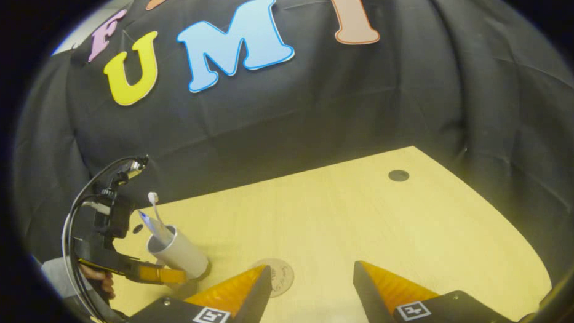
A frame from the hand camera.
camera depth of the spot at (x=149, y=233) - 48.0 cm
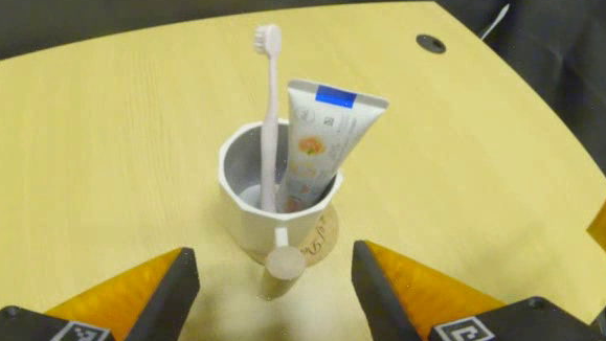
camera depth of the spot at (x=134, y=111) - 29.6 cm
